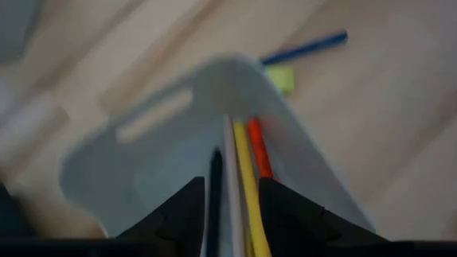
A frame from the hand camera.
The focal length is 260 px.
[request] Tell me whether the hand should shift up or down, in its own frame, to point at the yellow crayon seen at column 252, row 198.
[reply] Shift down.
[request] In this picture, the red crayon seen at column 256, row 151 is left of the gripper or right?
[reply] Right!
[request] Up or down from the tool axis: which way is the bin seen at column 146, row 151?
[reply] Go down.
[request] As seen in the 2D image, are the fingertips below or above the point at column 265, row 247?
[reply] The fingertips appear above the point at column 265, row 247 in the 2D image.
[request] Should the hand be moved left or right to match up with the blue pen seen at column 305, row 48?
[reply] It's right for the blue pen seen at column 305, row 48.
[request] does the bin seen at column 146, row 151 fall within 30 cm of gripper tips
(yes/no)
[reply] Yes
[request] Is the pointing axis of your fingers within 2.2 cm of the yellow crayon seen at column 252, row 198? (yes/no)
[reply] No
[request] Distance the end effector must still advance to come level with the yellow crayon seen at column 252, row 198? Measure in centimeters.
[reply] 6 cm along the approach axis.
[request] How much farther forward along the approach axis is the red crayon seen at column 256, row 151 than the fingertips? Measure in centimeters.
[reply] Something like 9 cm.
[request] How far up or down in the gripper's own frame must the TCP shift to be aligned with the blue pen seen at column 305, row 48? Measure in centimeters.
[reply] The gripper should go 6 cm up.
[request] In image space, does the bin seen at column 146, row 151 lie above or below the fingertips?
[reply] In the photo, the bin seen at column 146, row 151 is above the fingertips.
